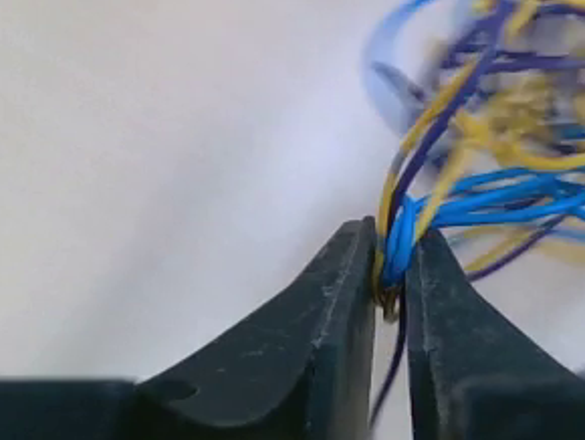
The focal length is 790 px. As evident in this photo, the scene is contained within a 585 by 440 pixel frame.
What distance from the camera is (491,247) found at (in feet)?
0.908

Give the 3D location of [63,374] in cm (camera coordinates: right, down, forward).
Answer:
(-7.0, 4.8, 26.6)

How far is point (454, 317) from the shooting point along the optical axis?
9.5 centimetres

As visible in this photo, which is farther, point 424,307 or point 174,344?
point 174,344

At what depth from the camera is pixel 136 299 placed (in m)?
0.270

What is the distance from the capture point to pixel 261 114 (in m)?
0.281

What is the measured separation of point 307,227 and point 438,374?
0.198 m

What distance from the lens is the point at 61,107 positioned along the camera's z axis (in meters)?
0.279

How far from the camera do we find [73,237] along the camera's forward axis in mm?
272

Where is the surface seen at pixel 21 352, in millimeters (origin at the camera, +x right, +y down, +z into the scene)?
(-83, 40, 266)

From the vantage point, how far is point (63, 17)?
11.18 inches

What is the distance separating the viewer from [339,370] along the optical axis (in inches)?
4.09

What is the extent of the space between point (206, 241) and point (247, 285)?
0.020 meters

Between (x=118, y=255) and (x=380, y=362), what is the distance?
0.093 metres

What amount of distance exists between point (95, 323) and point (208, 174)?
0.060 metres

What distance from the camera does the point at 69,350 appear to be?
0.267 meters

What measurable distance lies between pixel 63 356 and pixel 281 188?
0.284ft

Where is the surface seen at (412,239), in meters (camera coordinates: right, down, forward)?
(0.021, 0.003, 0.136)
